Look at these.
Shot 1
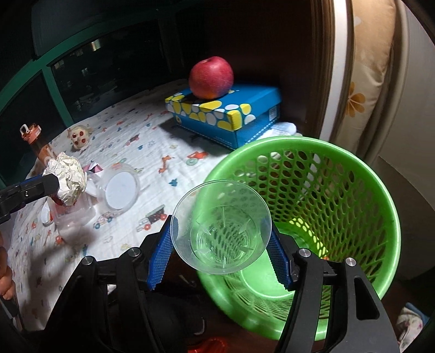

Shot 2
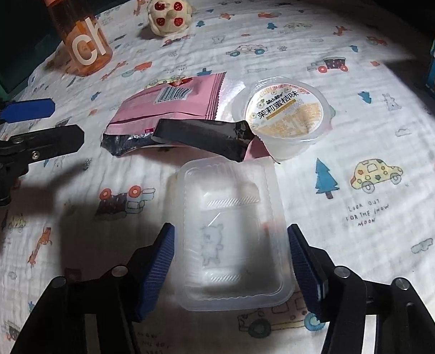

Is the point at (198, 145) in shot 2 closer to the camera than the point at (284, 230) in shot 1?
Yes
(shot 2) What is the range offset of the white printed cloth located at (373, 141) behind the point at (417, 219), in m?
Around 0.042 m
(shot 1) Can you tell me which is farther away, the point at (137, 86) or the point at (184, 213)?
The point at (137, 86)
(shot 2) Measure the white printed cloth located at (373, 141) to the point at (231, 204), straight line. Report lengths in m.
Around 0.128 m
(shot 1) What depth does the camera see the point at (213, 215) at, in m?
Around 0.119 m
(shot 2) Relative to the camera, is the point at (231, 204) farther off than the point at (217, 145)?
Yes
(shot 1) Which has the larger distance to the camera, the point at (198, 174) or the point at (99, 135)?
The point at (99, 135)
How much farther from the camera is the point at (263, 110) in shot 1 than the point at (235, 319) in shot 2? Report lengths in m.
0.177 m
